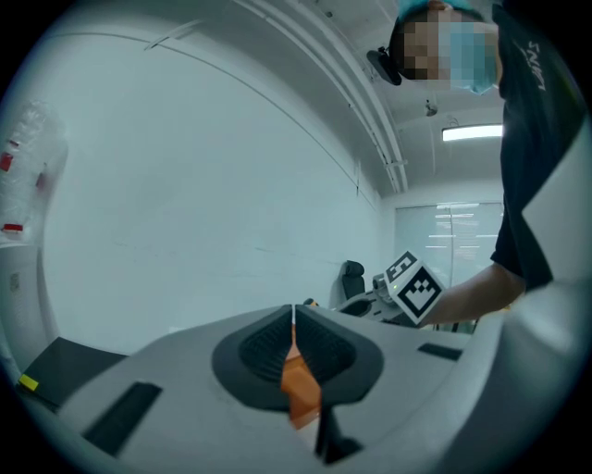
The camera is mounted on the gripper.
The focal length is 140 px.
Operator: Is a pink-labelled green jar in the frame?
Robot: No
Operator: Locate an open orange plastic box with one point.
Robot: No open orange plastic box visible
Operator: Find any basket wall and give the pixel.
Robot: Can't see any basket wall
Operator: Where in the image do you see a wall, and how far from the camera (in m)?
Robot: column 186, row 185, 0.53 m
